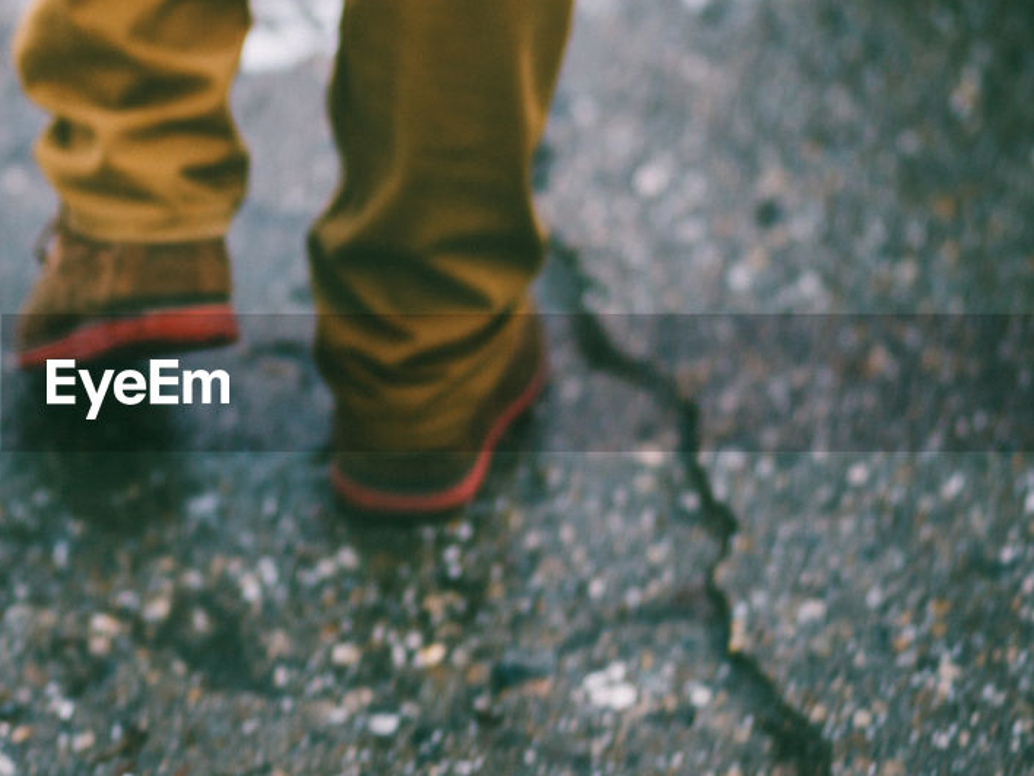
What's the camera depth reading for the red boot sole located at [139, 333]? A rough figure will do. Roughly 38in.
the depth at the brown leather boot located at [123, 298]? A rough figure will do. Roughly 38in.
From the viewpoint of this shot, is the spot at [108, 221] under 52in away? Yes.
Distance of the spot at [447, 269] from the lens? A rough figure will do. Roughly 36in.
